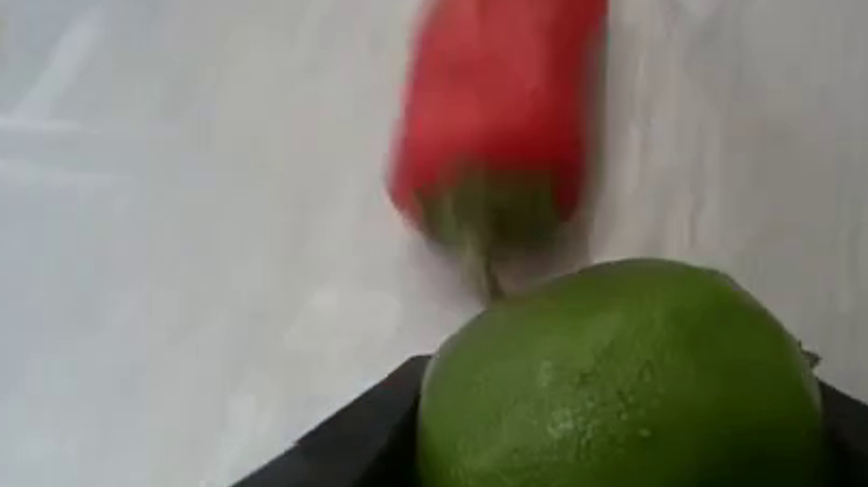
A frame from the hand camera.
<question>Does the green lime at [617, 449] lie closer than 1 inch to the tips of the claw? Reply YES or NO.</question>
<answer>NO.</answer>
